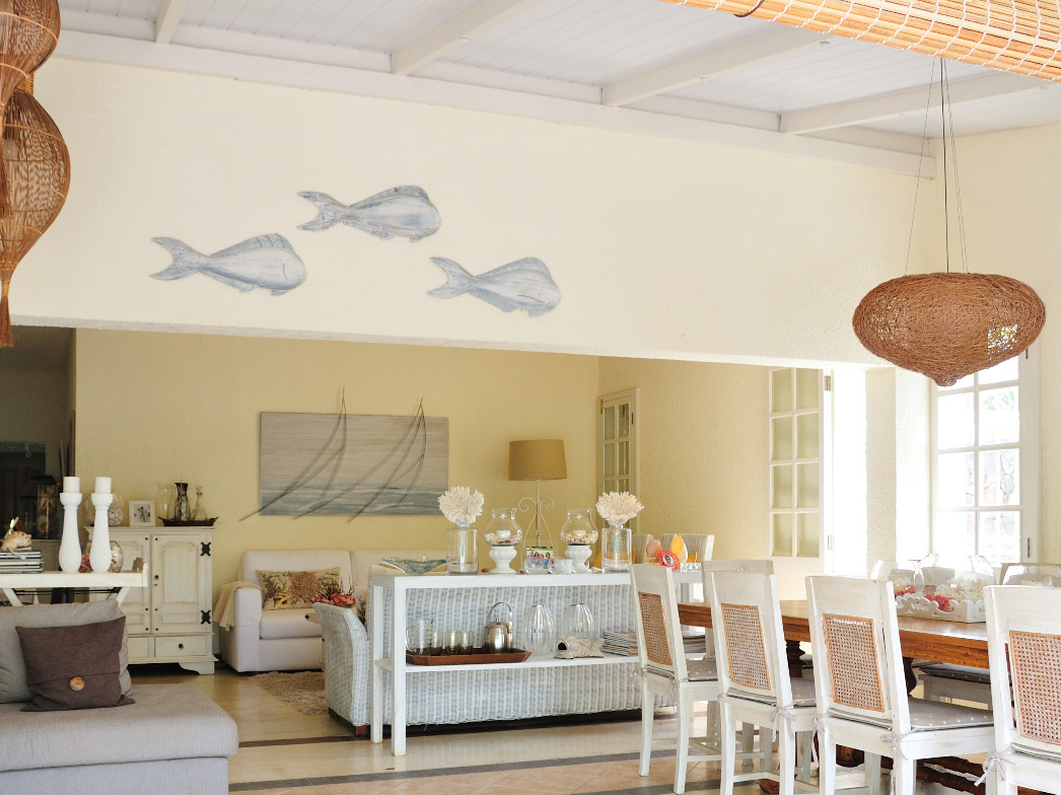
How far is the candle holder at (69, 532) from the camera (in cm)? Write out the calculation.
Edges: (71, 478), (69, 573)
Actual size ≈ 43.7 cm
Apparent size = √((71 - 69)² + (573 - 478)²) = 95 px
Focal length ≈ 1100 px
Depth = focal length · actual size / apparent size = 1100 · 43.7 / 95 = 506.0 cm
